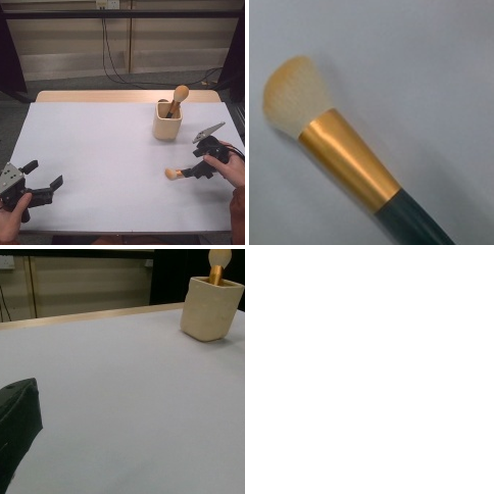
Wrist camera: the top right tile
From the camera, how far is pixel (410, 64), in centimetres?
16 cm

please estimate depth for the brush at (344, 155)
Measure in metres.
0.14 m

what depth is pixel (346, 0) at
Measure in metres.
0.17 m

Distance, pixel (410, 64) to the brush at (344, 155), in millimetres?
57 mm

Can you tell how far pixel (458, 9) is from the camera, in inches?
6 in

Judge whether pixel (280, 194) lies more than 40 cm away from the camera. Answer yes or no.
no

